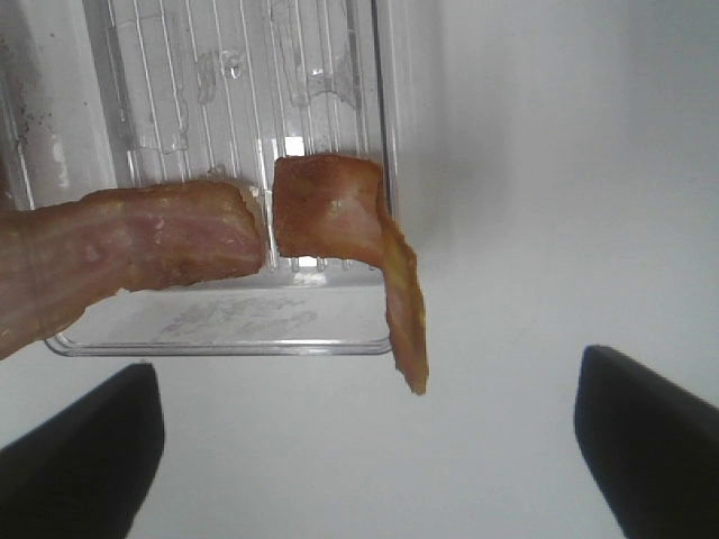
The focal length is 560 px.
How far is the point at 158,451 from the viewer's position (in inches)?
4.73

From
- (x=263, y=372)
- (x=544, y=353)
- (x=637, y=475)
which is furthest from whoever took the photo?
(x=263, y=372)

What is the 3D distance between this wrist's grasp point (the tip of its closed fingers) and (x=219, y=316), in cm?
11.5

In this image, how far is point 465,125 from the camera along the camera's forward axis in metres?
0.209

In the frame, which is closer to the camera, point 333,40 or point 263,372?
point 333,40

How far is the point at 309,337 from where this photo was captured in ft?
0.642

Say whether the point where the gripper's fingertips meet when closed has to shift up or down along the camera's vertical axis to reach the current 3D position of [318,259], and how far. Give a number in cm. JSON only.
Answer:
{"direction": "up", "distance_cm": 2.7}

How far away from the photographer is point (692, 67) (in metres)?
0.191

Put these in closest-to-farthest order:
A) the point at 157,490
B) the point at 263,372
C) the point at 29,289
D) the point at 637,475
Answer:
1. the point at 637,475
2. the point at 29,289
3. the point at 263,372
4. the point at 157,490

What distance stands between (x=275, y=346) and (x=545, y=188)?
11.4 cm

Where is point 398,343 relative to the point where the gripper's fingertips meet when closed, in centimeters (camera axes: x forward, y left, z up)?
(4.1, -1.1, 0.4)

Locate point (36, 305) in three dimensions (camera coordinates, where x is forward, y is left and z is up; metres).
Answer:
(0.200, 0.114, -0.020)

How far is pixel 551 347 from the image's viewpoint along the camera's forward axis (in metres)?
0.225

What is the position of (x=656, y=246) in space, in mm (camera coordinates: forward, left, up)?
(208, -109, 1)

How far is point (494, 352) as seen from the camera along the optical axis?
230 mm

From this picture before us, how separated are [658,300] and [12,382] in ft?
0.963

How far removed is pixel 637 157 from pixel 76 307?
0.214m

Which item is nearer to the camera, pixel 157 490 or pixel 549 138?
pixel 549 138

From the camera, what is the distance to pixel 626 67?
7.66 inches

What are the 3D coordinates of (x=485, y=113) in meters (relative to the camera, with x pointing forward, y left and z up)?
(0.207, -0.046, 0.049)

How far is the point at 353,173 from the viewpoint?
214 mm

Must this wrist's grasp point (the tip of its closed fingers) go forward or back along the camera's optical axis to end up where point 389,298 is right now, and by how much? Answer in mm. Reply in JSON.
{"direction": "forward", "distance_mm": 43}

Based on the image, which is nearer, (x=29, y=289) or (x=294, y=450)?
(x=29, y=289)

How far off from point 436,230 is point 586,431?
0.115 meters

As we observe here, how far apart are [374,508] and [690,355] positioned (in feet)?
0.491

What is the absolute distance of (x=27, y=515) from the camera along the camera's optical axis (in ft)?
0.246

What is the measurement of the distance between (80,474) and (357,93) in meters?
0.162
